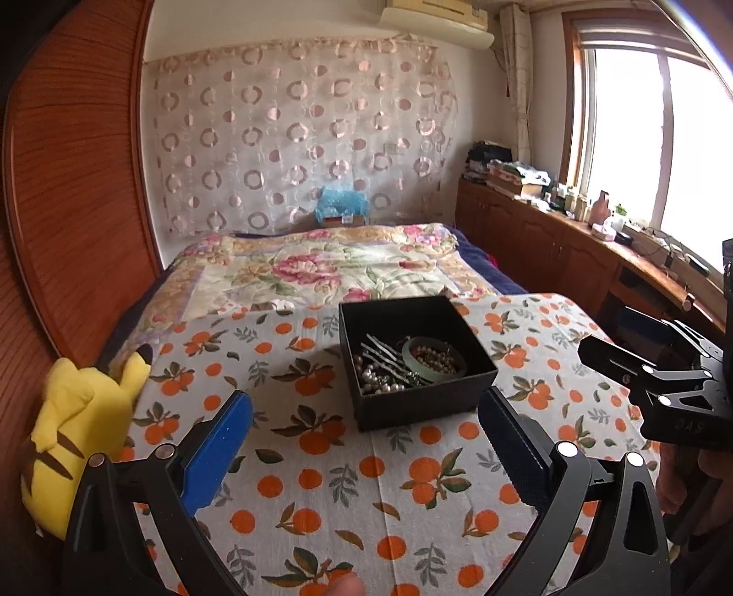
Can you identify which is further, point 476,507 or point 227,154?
point 227,154

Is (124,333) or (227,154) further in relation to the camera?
(227,154)

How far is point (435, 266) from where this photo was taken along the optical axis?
1159 mm

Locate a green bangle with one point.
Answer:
[433,360]

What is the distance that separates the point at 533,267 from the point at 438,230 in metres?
0.634

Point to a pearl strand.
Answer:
(374, 378)

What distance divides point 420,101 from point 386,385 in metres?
2.147

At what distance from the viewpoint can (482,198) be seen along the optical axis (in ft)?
5.964

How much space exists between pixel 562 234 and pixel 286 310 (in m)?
1.475

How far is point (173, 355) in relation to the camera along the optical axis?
297mm

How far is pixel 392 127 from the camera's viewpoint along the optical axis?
1.715m

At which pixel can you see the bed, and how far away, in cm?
(321, 271), 108.4 cm

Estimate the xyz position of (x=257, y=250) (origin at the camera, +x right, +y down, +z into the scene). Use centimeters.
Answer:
(-51.3, -29.3, 124.2)

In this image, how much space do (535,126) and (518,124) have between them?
151mm

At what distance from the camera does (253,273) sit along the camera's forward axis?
1.074 metres

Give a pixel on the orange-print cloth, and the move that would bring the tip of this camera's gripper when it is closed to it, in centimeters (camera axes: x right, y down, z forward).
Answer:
[321, 495], offset (-3.5, 11.0, 5.6)

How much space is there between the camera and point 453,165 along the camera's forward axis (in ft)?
6.429

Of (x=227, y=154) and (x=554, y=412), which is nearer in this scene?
(x=554, y=412)

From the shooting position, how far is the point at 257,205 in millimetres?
1840

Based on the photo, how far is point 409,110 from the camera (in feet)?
5.406

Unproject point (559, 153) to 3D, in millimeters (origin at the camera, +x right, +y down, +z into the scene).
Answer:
(1352, -1105, 1388)

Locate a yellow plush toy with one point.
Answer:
(78,440)
